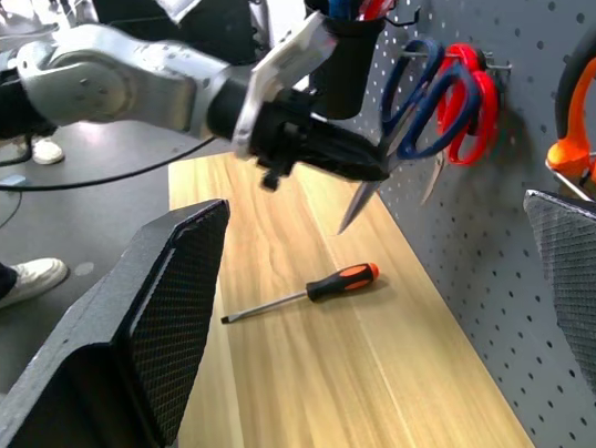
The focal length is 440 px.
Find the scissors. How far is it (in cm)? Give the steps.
Position in the image: (397, 143)
Opposite edges: (379, 146), (458, 63)
Apparent size = √((458 − 379)² + (146 − 63)²) = 115 px
Actual size ≈ 8.9 cm
Distance = focal length × actual size ÷ apparent size = 440 × 8.9 ÷ 115 = 34.1 cm
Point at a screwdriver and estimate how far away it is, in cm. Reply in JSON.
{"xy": [356, 276], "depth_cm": 49.2}
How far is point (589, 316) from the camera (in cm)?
8.0
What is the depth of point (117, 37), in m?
0.326
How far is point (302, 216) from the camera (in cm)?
60.0
